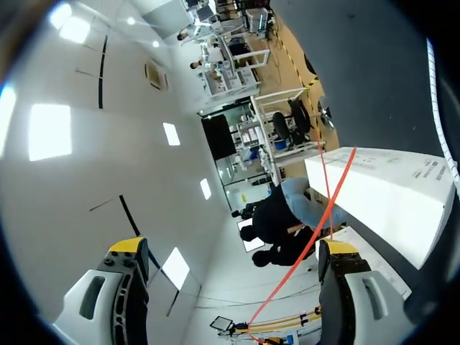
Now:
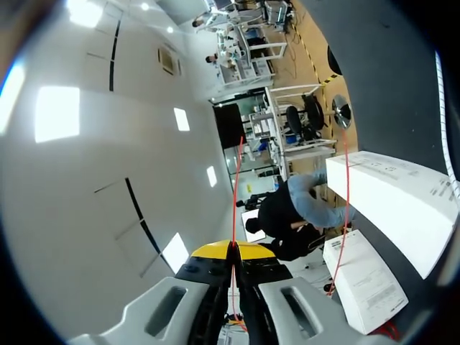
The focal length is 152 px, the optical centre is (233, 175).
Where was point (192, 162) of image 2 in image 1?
[185, 176]
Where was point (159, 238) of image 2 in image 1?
[157, 254]
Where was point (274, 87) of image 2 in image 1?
[260, 95]
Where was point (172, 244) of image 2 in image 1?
[171, 259]
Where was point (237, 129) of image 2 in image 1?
[226, 140]
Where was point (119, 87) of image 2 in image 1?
[108, 104]
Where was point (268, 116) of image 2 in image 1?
[255, 124]
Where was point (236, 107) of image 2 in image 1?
[223, 118]
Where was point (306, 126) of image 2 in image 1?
[294, 131]
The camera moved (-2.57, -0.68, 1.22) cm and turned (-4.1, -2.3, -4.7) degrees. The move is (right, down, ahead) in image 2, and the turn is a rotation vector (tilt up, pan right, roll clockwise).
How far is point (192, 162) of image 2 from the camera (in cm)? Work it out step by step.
In image 1: (185, 176)
Lens distortion: small
Corrected for the turn = (185, 176) rotated by (4.1, 2.3, 4.7) degrees = (192, 162)
Disparity in x = 192 - 192 = 0 px, too small to triangulate
Estimated depth ~ 366.9 cm
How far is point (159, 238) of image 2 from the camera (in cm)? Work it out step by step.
In image 1: (157, 254)
Lens distortion: too large to triangulate
Estimated depth ~ 198.9 cm
